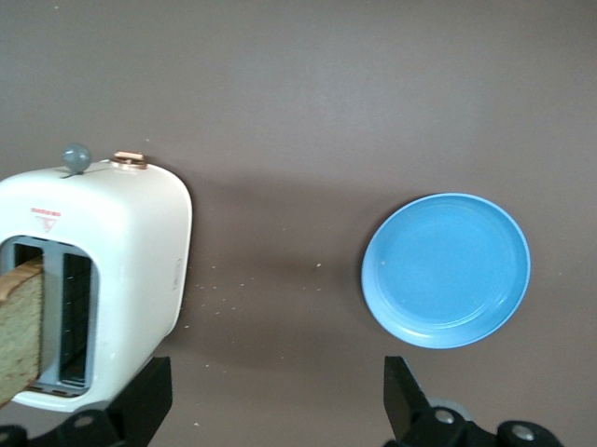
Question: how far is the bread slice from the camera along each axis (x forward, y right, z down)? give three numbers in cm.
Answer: (28.5, -22.3, 4.6)

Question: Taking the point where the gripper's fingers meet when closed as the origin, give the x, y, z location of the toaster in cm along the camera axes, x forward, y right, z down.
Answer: (12.5, -14.5, -6.3)

